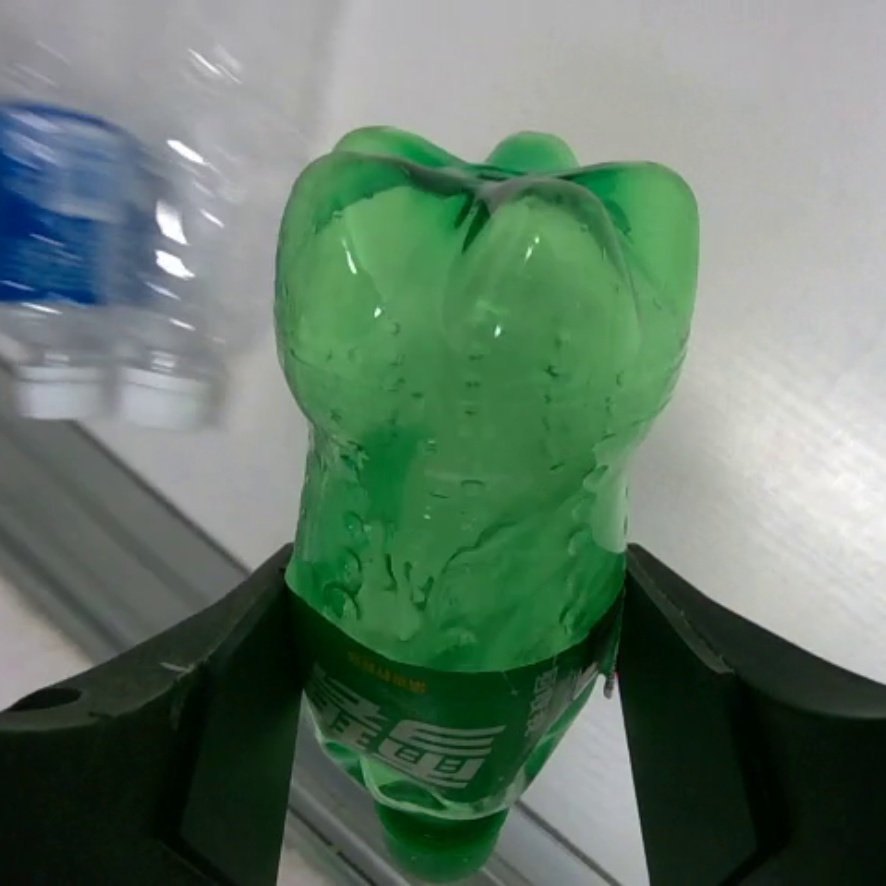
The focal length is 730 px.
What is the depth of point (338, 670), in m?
0.120
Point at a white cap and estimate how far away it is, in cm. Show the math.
Location: (163, 401)
Edges: (160, 427), (167, 375)
Apparent size = sqrt((167 - 160)^2 + (427 - 375)^2) = 52 px
Actual size: about 1.9 cm
Depth = focal length * actual size / apparent size = 730 * 1.9 / 52 = 26.7 cm
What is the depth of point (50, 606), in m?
0.330
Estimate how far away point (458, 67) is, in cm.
27.2
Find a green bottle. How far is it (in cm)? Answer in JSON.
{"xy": [484, 318], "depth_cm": 9.6}
